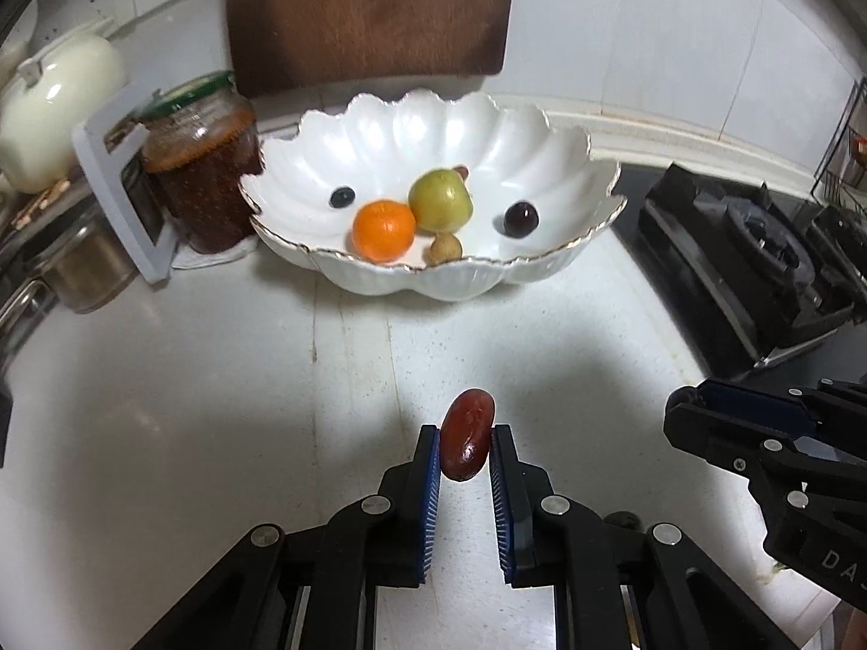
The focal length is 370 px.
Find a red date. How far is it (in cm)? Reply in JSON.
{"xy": [467, 441], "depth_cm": 11.4}
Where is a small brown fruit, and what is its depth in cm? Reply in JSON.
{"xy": [443, 248], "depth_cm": 23.8}
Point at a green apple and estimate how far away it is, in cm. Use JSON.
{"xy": [440, 201], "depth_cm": 23.9}
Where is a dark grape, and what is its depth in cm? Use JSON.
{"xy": [521, 218], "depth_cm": 25.9}
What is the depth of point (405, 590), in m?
0.142
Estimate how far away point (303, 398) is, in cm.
19.7
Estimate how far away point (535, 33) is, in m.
0.289
